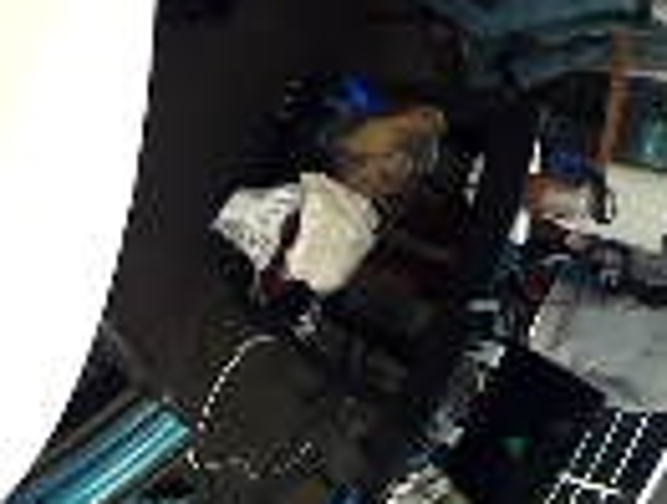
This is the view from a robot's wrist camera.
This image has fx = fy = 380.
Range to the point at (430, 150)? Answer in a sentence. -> Along the camera's viewing axis, the point at (430, 150) is 130.2 centimeters out.
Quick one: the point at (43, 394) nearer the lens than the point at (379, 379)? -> yes
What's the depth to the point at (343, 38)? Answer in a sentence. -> Looking through the camera, the point at (343, 38) is about 134.7 centimeters away.
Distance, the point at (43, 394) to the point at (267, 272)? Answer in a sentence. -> distance from the point at (43, 394) to the point at (267, 272) is roughly 94.6 centimeters
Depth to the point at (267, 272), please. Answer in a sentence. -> The point at (267, 272) appears at a camera distance of 116.7 centimeters.
